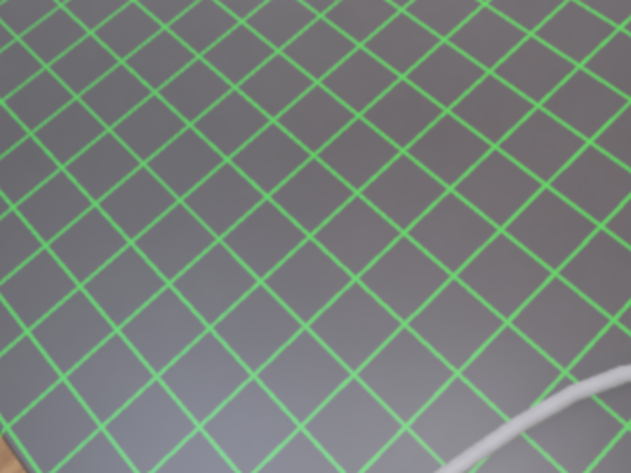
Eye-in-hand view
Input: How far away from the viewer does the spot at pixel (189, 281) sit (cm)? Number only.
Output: 26.8
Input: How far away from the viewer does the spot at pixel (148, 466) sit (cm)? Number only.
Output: 24.0
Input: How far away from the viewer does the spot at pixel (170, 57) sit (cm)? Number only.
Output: 31.9
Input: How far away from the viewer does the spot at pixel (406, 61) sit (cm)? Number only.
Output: 29.5
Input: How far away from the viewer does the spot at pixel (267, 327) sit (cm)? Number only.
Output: 25.4
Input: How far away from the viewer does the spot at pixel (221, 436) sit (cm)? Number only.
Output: 24.0
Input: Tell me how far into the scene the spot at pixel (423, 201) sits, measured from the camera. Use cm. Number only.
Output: 26.5
